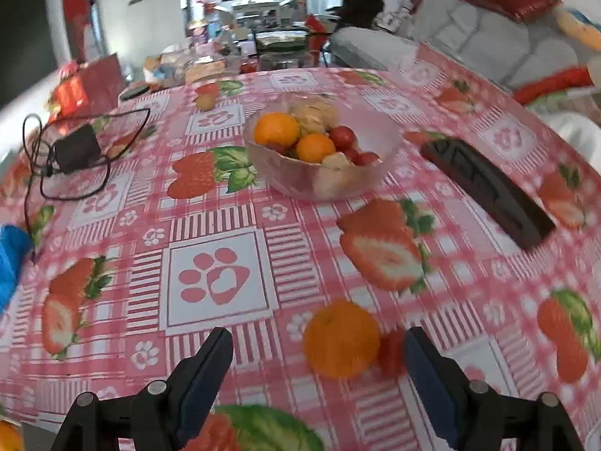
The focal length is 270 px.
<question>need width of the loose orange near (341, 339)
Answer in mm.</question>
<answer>That'd be about 38 millimetres.</answer>
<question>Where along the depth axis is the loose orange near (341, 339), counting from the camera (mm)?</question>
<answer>About 117 millimetres.</answer>
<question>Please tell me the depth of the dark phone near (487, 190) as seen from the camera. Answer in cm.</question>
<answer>About 22.2 centimetres.</answer>
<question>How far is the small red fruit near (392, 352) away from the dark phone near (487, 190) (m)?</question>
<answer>Looks like 0.196 metres.</answer>
